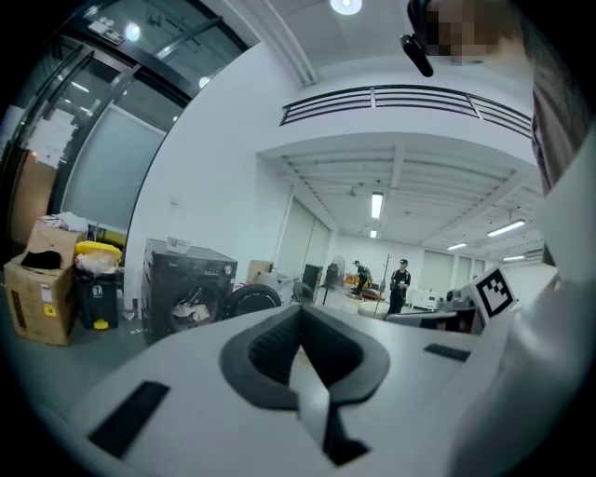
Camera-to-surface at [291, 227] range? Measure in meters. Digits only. 3.44
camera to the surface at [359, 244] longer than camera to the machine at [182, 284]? Yes.
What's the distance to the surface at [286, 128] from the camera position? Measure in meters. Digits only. 1.78
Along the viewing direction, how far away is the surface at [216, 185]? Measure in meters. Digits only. 1.54
